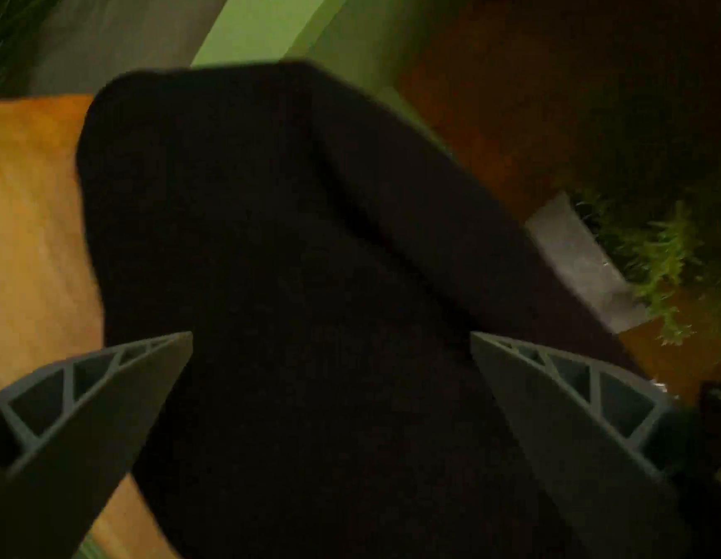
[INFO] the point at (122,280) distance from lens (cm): 15.8
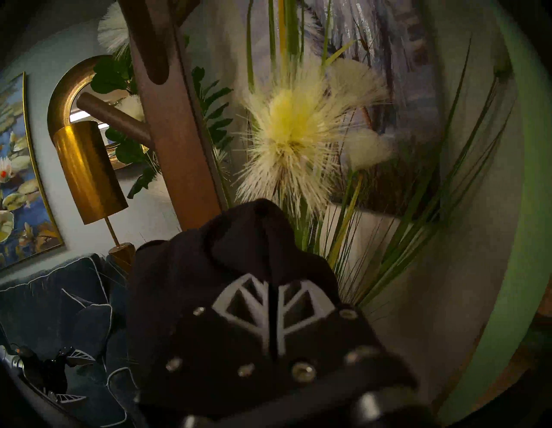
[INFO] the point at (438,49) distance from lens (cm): 32.7
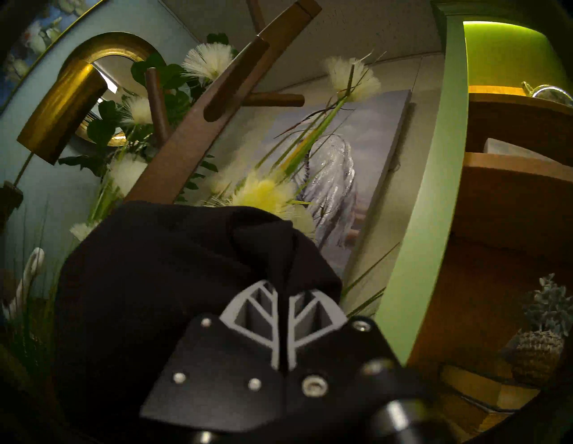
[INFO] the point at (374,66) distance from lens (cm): 106.1
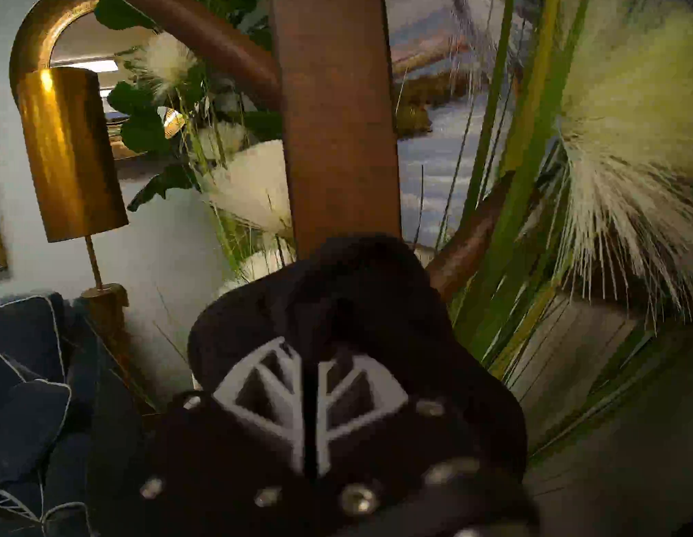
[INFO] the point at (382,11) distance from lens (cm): 14.7
